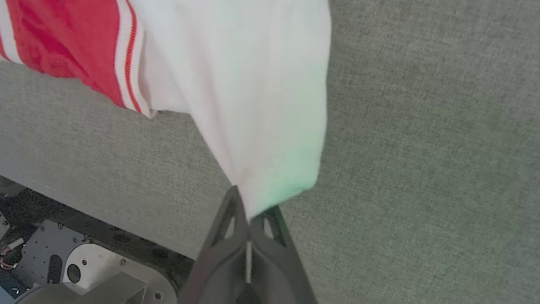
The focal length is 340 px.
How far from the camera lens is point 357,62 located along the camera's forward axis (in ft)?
0.421

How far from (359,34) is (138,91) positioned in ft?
0.317

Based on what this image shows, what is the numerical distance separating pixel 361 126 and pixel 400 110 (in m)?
0.015

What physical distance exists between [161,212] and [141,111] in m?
0.057

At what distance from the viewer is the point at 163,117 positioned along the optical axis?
16.1 centimetres

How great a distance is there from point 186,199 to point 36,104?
10.0 cm

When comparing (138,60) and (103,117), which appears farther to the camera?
(103,117)

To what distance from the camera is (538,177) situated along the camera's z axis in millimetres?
125

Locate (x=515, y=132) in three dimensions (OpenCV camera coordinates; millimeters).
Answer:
(85, -7, 123)

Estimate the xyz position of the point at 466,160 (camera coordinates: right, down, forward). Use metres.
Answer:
(0.071, 0.003, 0.129)

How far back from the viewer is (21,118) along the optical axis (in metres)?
0.183

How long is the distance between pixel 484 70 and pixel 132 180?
16.2 centimetres

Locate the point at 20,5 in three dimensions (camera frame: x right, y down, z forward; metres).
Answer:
(-0.115, -0.068, 0.144)

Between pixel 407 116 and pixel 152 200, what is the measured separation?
0.128 metres

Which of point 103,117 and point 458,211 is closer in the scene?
point 458,211

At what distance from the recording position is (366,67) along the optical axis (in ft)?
0.420

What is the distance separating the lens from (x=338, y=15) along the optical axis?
0.126 meters

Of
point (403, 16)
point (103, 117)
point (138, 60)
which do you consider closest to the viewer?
point (403, 16)

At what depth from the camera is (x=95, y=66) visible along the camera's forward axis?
0.149 metres

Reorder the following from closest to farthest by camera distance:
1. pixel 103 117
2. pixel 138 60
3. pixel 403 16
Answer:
pixel 403 16, pixel 138 60, pixel 103 117

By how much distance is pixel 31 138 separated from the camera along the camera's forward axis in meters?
0.185

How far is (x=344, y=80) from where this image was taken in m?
0.131
